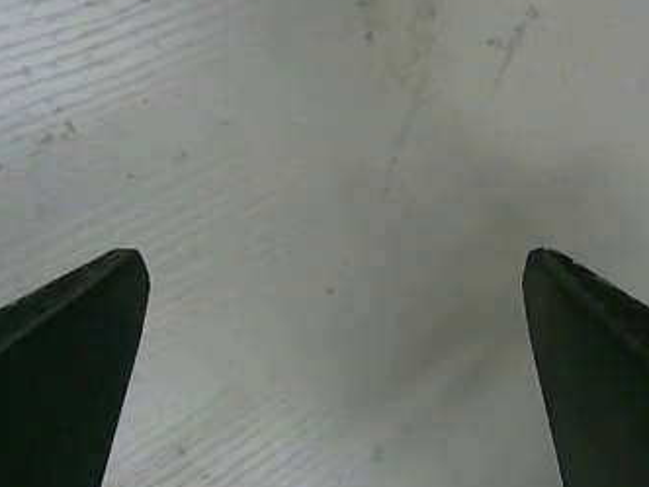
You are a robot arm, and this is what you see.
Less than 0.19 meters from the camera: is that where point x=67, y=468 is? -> Yes.
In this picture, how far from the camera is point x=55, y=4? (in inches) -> 9
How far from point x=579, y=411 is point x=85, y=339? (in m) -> 0.08
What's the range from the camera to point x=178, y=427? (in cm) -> 24
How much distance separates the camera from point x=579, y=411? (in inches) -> 5
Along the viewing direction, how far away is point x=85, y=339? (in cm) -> 12
